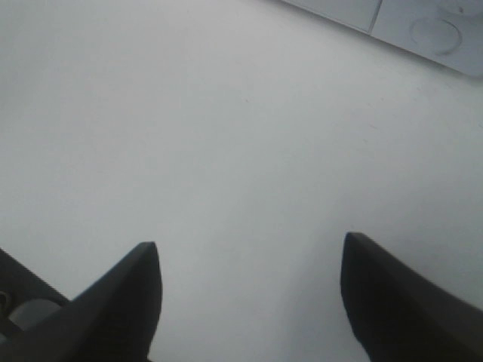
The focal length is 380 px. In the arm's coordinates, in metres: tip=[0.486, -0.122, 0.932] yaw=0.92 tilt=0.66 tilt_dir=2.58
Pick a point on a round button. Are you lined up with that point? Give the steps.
Round button: pixel (435, 35)
Going straight down, the gripper lands at: (252, 275)
Gap right in the picture ≈ 0.131 m
Gap up in the picture ≈ 0.160 m
Picture right, in the arm's axes = (cos(yaw), sin(yaw)) = (cos(0.92), sin(0.92)) = (0.606, 0.796)
Picture up, in the arm's axes = (-sin(yaw), cos(yaw)) = (-0.796, 0.606)
Move = gap right * picture right + gap up * picture up = 0.131 * (0.606, 0.796) + 0.160 * (-0.796, 0.606) = (-0.048, 0.201) m
Goal = tip + move = (0.486, -0.122) + (-0.048, 0.201) = (0.438, 0.079) m
Distance to move = sqrt((-0.048)^2 + 0.201^2) = 0.207 m
Lined up (within 0.02 m)? 0.207 >= 0.02, so no
